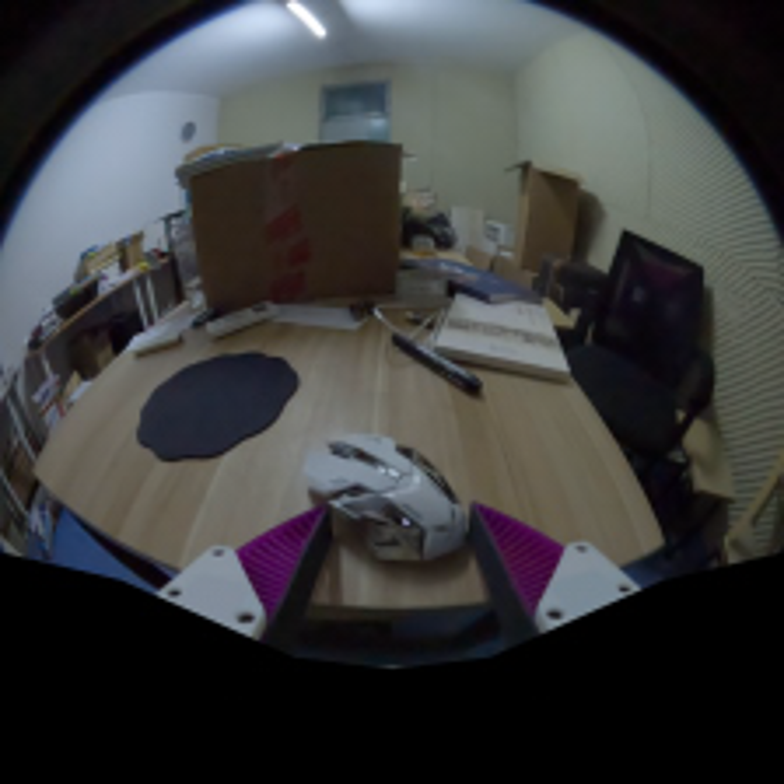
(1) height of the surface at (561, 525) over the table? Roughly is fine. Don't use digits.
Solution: zero centimetres
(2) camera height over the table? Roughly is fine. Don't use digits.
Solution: nineteen centimetres
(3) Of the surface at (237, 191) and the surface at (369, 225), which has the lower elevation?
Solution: the surface at (369, 225)
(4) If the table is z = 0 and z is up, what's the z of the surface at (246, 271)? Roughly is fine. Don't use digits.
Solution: seven centimetres
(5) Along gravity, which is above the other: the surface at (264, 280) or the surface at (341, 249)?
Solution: the surface at (341, 249)
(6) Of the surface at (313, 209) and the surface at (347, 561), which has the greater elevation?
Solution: the surface at (313, 209)
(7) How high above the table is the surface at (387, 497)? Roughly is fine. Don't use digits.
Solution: four centimetres
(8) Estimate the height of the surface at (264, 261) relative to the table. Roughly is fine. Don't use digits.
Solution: nine centimetres
